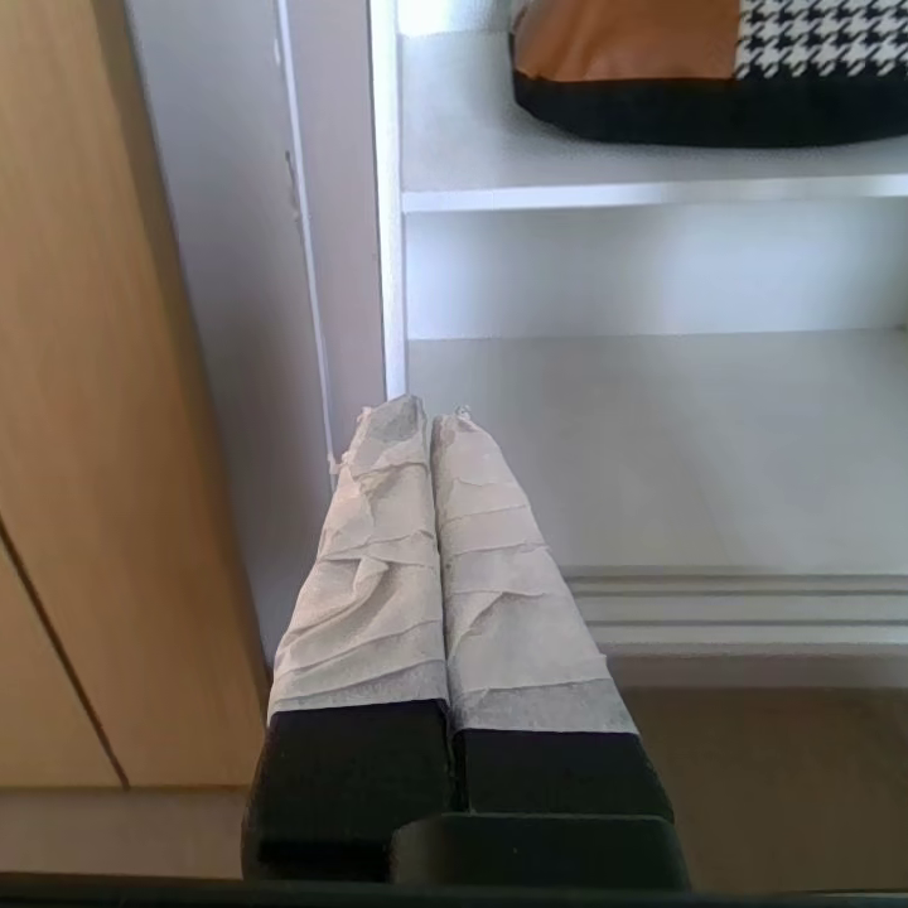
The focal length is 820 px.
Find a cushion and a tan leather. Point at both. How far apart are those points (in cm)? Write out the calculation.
Cushion: at (724, 73), depth ≈ 61.1 cm
Tan leather: at (584, 39), depth ≈ 62.5 cm
Gap in the image plane ≈ 10.7 cm
Depth gap = 62.5 − 61.1 = 1.4 cm
Distance = √(gap in the image plane² + depth gap²) = √(10.7² + 1.4²) = 10.8 cm
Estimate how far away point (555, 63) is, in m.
0.630
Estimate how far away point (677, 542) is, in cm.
94.2
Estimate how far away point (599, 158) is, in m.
0.662
